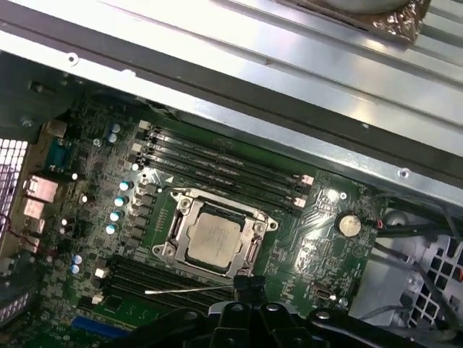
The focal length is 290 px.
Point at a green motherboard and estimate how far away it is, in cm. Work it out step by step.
Position in the image: (124, 161)
Endpoints: (46, 221), (369, 254)
Size in pixels = √((369 - 46)² + (254 - 221)²) = 325 px
Physical size ≈ 29.6 cm
Distance = focal length · physical size / size in pixels = 290 · 29.6 / 325 = 26.4 cm
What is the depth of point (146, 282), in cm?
26.3
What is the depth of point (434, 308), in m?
0.253
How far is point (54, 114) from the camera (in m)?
0.206
